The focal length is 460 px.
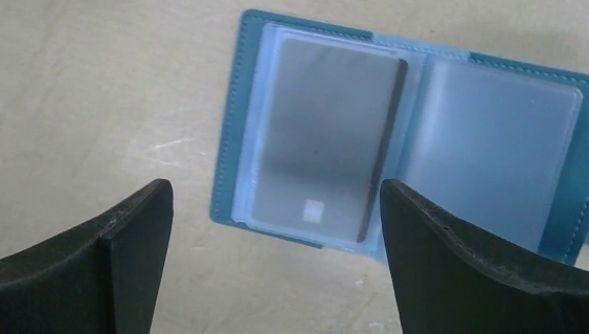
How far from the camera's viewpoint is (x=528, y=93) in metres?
0.187

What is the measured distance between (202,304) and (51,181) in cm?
10.3

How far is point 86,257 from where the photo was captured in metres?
0.084

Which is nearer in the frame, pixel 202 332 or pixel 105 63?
pixel 105 63

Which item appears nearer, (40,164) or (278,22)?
(278,22)

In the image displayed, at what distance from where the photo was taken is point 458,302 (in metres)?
0.088

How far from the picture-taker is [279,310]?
242mm

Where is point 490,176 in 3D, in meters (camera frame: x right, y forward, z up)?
(0.083, 0.196, -0.004)

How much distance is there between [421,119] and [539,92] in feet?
0.157

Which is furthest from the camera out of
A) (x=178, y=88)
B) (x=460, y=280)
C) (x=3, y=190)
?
(x=3, y=190)

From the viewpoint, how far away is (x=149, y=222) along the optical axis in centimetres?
12.1

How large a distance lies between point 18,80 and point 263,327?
0.179 meters

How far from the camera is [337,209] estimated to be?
21.4 cm

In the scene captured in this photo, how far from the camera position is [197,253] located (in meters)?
0.237

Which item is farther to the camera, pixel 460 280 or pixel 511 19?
pixel 511 19

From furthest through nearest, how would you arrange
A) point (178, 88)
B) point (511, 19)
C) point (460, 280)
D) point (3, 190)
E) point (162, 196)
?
point (3, 190), point (178, 88), point (511, 19), point (162, 196), point (460, 280)

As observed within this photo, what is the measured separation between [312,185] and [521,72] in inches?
3.99

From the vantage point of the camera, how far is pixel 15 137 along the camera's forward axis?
22.9 centimetres

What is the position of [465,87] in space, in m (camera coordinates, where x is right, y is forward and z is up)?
(0.072, 0.192, 0.034)

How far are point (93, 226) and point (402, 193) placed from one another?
3.21 inches

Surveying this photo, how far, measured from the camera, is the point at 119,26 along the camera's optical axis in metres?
0.207

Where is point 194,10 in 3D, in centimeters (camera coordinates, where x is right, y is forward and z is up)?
(-4.6, 20.2, 7.1)

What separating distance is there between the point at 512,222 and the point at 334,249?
0.267ft
